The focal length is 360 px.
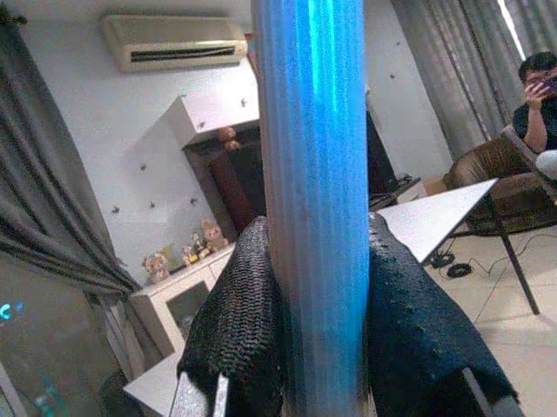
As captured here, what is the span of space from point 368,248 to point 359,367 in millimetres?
25

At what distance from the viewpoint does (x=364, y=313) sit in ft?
0.23

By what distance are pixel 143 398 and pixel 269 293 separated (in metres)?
0.99

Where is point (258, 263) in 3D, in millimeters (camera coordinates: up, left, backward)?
(-11, 5, -72)

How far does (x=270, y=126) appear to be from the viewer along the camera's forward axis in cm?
6.7

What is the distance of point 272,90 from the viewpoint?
65mm

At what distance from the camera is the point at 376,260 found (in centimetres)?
7.2

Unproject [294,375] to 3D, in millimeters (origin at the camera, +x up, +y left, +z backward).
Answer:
(-35, -3, -74)

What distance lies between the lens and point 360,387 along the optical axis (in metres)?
0.07

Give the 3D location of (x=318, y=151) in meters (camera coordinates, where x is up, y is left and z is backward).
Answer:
(0.010, -0.006, -0.063)

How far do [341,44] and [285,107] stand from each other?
1.5 cm

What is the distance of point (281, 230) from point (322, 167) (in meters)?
0.01

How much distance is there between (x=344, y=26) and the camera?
63 mm

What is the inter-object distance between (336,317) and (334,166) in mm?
28

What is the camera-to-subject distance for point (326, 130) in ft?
0.21

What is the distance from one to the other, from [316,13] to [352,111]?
18mm

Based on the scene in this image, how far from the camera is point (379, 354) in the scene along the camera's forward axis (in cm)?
6.4

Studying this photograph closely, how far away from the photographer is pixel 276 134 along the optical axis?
0.217ft
